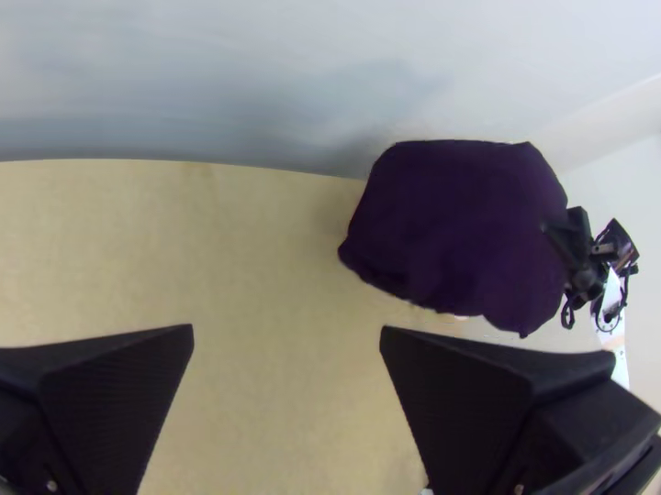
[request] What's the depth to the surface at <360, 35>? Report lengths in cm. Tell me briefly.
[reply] Approximately 37.2 centimetres.
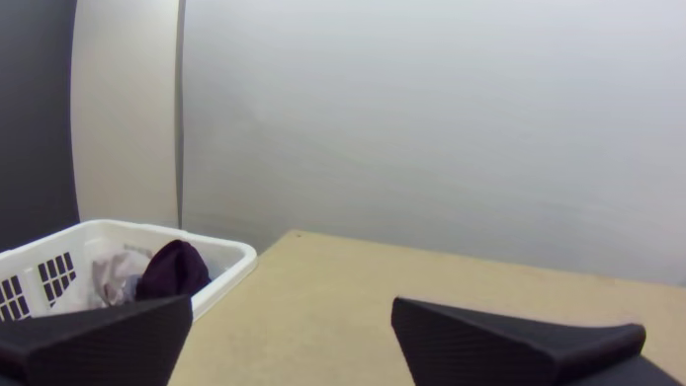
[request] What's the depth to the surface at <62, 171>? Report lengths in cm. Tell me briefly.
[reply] Approximately 93.1 centimetres.
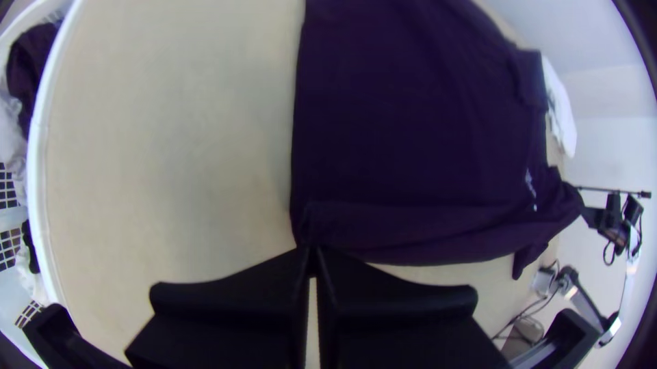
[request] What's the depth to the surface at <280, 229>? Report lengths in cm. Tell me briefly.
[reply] Approximately 18.1 centimetres.
